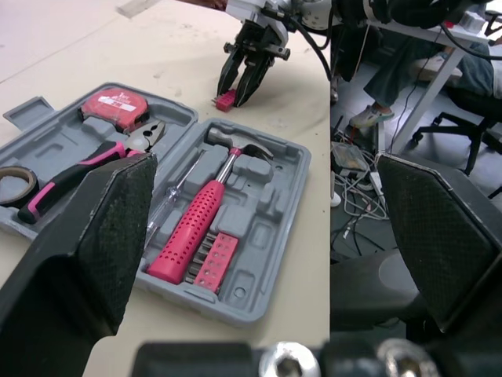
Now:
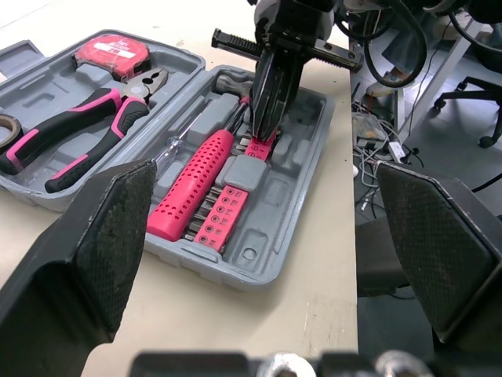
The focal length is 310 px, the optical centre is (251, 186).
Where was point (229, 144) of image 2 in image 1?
[221, 193]
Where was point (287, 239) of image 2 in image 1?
[272, 281]
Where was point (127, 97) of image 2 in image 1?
[130, 150]
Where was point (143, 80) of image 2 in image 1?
[144, 133]
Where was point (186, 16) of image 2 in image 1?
[180, 67]
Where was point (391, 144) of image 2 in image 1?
[372, 174]
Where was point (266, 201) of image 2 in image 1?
[253, 244]
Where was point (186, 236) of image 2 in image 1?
[186, 279]
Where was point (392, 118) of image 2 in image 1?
[373, 149]
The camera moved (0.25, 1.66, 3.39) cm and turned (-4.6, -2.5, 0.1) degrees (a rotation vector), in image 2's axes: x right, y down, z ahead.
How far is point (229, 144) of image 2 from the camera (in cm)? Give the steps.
Same point in image 1: (221, 193)
Lens distortion: small
Corrected for the turn = (221, 193) rotated by (4.6, 2.5, -0.1) degrees = (235, 168)
Parallax in y = 168 - 144 = 24 px
Pixels from centre = 168 - 186 = -18 px
Depth = (focal length * move down - pixels from centre * move ahead) / parallax = (310 * 1.66 - (-18) * 3.39) / 24 = (514.6 - (-61.02)) / 24 = 575.62 / 24 = 24.0 cm
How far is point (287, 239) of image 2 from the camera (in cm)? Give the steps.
Same point in image 1: (272, 281)
Lens distortion: small
Corrected for the turn = (272, 281) rotated by (4.6, 2.5, -0.1) degrees = (285, 255)
Parallax in y = 255 - 239 = 16 px
Pixels from centre = 255 - 186 = 69 px
Depth = (focal length * move down - pixels from centre * move ahead) / parallax = (310 * 1.66 - 69 * 3.39) / 16 = (514.6 - 233.91) / 16 = 280.69 / 16 = 17.5 cm
